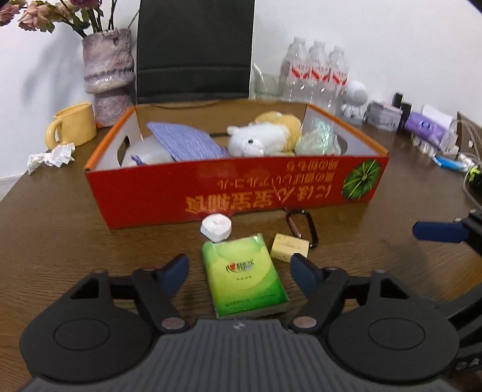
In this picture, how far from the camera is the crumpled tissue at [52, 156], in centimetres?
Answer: 30.8 centimetres
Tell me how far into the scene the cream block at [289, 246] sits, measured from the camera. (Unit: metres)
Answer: 0.190 metres
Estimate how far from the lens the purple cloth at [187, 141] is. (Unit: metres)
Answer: 0.251 metres
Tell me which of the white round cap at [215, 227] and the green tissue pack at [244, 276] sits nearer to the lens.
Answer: the green tissue pack
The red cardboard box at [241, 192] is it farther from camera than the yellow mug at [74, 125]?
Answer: no
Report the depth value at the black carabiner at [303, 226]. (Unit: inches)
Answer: 9.0 inches
